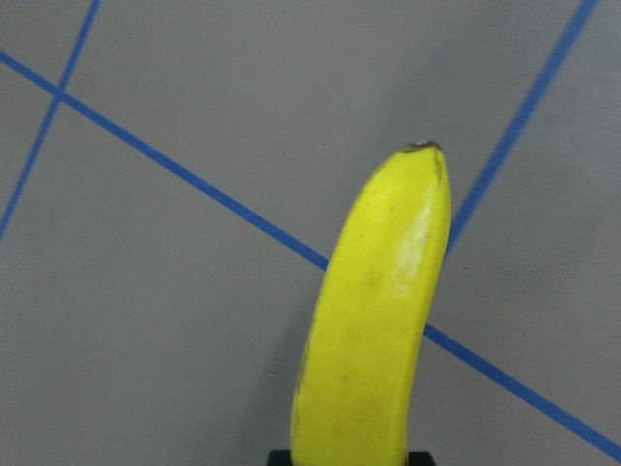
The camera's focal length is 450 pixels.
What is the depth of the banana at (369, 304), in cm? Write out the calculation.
Real size ≈ 3.2 cm
Edges: (320, 295), (426, 316)
Apparent size = sqrt((426 - 320)^2 + (316 - 295)^2) = 108 px
Depth = focal length * real size / apparent size = 450 * 3.2 / 108 = 13.3 cm
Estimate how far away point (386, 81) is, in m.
0.356
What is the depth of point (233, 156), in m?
0.397
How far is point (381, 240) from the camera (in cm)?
13.4
